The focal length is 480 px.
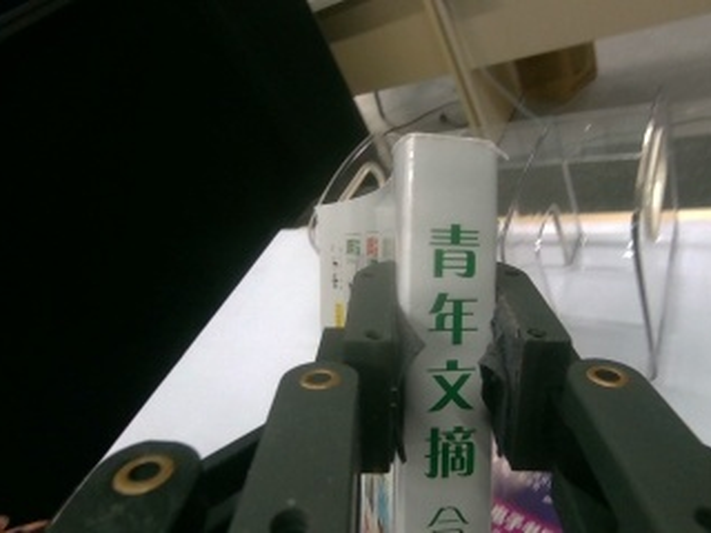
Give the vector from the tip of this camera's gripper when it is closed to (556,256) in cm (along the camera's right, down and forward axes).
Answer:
(16.3, -1.6, 31.0)

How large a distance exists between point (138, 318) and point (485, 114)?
4.402ft

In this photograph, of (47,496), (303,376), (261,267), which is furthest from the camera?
(47,496)

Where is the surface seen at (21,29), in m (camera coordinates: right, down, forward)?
(-0.746, -0.531, 1.138)

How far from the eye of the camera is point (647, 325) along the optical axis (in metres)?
0.273

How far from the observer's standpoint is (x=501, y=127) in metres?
1.826

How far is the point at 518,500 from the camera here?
0.281 m

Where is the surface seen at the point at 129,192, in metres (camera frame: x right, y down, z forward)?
(-0.603, -0.200, 1.344)

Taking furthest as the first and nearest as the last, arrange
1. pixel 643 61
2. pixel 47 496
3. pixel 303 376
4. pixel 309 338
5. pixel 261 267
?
pixel 643 61 > pixel 47 496 > pixel 261 267 > pixel 309 338 > pixel 303 376

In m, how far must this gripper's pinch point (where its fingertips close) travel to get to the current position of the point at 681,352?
0.292

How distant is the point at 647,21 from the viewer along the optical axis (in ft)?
4.156

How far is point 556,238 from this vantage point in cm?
42.4

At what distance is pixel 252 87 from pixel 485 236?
5.309 ft

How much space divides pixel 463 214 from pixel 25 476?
4.699ft

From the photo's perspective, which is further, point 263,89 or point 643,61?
point 643,61

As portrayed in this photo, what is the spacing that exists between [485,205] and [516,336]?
2.6cm

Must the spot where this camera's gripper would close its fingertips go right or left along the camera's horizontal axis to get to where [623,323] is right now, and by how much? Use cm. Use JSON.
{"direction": "right", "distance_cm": 18.2}

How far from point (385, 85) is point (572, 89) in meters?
0.726

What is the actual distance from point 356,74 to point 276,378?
1.635 metres

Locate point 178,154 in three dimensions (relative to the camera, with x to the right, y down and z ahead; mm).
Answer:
(-512, -327, 1449)

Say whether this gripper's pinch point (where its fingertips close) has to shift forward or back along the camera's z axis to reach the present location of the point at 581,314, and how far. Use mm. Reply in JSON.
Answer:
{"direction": "forward", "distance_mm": 259}

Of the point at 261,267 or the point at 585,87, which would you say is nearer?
the point at 261,267

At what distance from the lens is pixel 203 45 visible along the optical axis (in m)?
1.477

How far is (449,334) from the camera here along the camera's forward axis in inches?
3.49

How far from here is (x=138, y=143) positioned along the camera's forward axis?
135.5cm

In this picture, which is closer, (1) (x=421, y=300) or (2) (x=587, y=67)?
(1) (x=421, y=300)

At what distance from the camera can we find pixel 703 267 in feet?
1.143
